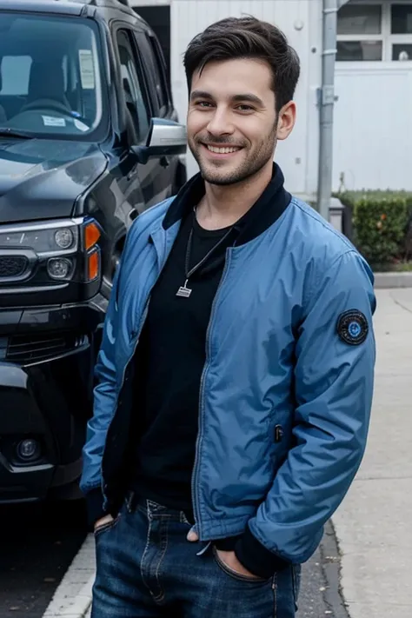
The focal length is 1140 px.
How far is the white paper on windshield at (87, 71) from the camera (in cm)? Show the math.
Edges: (85, 49), (88, 89)
Physical span ≈ 19.6 cm
Span in the image = sqrt((88 - 85)^2 + (89 - 49)^2) = 40 px
Depth = focal length * physical span / span in the image = 1140 * 19.6 / 40 = 558.6 cm
